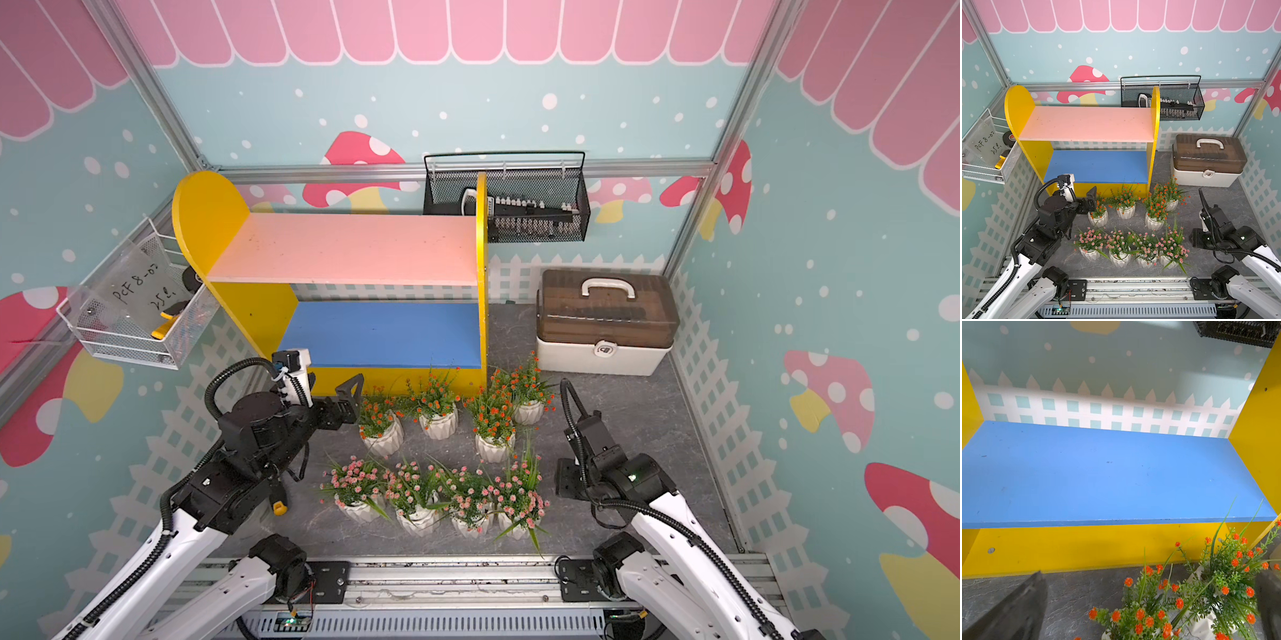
The z-distance from the camera to the spot at pixel (1154,423) is 620 mm.
The z-distance from the camera to the spot at pixel (1174,404) is 582 mm.
The z-distance from the camera to the spot at pixel (962,468) is 321 mm.
